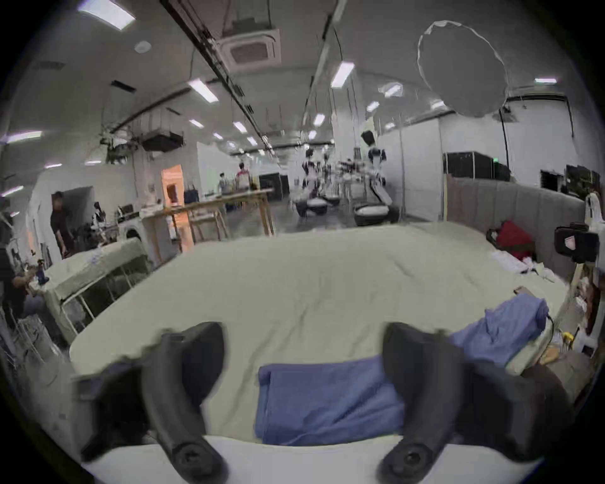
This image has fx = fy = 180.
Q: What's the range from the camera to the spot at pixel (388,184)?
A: 353 cm.
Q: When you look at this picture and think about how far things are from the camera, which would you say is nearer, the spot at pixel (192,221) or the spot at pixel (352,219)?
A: It's the spot at pixel (192,221).
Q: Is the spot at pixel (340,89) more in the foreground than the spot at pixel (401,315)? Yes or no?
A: no
